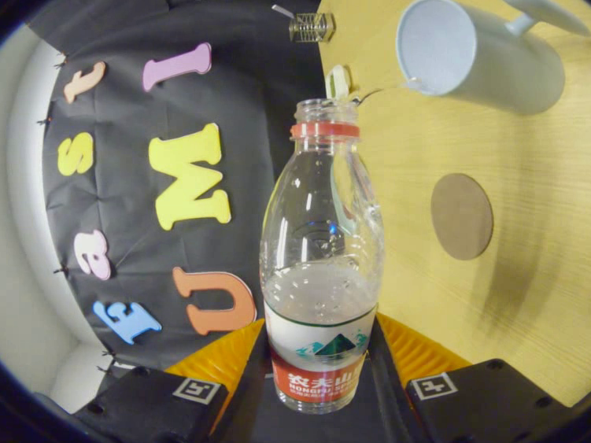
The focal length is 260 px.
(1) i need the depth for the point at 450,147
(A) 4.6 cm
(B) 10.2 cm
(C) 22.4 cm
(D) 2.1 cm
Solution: C
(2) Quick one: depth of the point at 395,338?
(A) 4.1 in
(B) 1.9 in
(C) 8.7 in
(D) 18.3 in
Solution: A
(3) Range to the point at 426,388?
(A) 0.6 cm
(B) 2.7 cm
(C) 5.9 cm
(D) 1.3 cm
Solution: C
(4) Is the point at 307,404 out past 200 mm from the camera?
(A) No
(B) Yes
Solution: A
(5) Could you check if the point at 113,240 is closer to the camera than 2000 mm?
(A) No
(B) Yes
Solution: B
